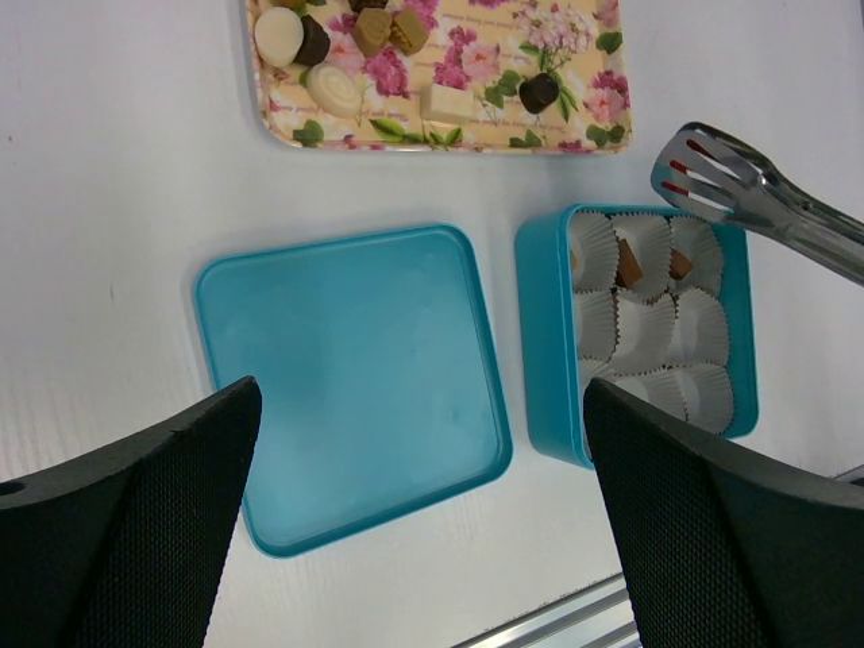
Q1. Verify: TCP axis passes within 3 cm of the tray located at <488, 43>. Write 1 for yes and 0 for no.
A1. 0

Q2. Horizontal alignment with the brown chocolate located at <370, 33> requires moving which way, left or right?
A2. Left

Q3. Find the distance between the brown chocolate located at <370, 33> and the camera. A rough figure will do.
A3. 34 cm

Q4. How much more must the gripper move forward for its fingers to be level with the dark round chocolate located at <537, 93>? A rough figure will do.
A4. 31 cm

Q5. With a tolerance of 5 cm, is the gripper pointed at the dark round chocolate located at <537, 93>? Write 1 for yes and 0 for no.
A5. 0

